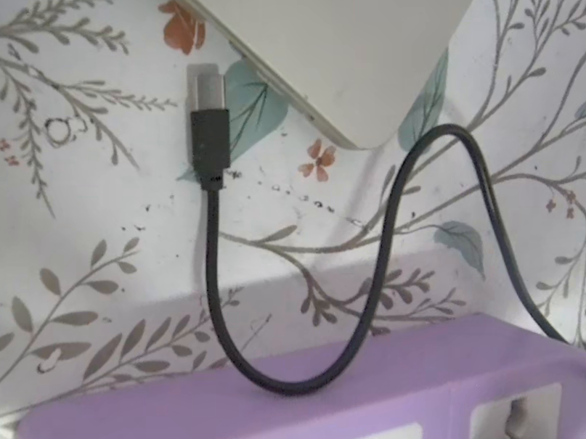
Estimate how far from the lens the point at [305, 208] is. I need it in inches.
About 5.1 in.

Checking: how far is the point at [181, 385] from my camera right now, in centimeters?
About 11.4 cm.

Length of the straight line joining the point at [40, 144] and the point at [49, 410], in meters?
About 0.057 m.

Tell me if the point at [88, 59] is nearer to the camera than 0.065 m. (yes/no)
No.

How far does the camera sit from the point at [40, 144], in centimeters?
About 9.4 cm.

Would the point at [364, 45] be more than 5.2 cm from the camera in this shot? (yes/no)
Yes.

